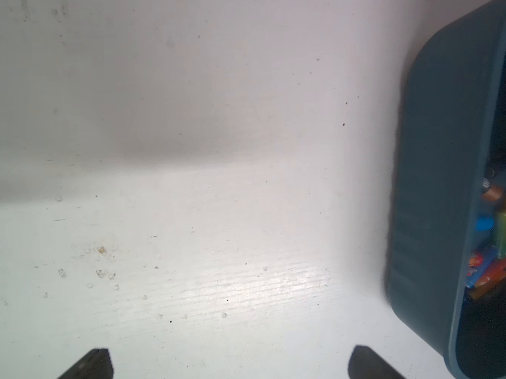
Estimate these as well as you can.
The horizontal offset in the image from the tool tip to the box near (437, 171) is 12.8 cm right.
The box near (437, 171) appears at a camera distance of 15.9 cm.
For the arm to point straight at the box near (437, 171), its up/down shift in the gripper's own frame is 4.1 cm up.
